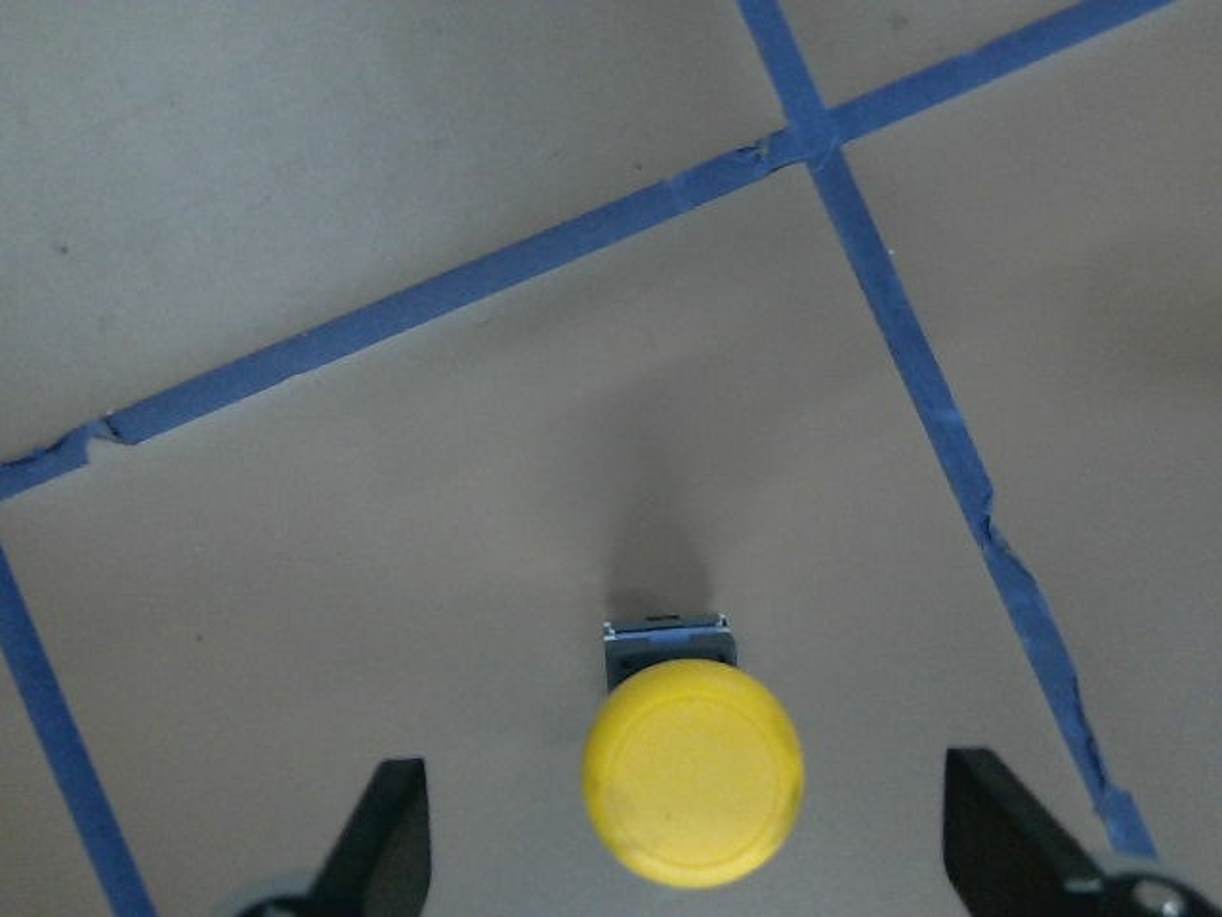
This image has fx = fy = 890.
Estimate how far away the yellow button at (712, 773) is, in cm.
15.4
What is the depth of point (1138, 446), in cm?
23.0
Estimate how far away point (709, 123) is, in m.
0.234
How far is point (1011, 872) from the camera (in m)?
0.121
